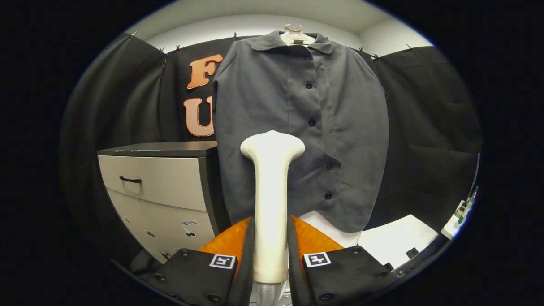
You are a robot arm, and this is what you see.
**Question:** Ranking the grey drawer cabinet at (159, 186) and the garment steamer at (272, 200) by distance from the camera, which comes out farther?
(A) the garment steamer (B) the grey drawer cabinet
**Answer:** (B)

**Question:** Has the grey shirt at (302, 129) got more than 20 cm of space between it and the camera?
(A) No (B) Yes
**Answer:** (B)

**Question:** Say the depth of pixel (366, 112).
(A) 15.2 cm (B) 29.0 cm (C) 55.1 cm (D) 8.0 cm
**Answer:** (B)

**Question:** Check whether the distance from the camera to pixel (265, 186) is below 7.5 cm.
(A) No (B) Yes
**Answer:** (A)

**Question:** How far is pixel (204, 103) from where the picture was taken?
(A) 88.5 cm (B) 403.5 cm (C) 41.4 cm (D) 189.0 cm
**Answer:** (A)

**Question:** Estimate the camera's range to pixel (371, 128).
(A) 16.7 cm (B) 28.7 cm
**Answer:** (B)

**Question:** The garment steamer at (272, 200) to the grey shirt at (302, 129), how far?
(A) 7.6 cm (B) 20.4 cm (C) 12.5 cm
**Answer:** (B)

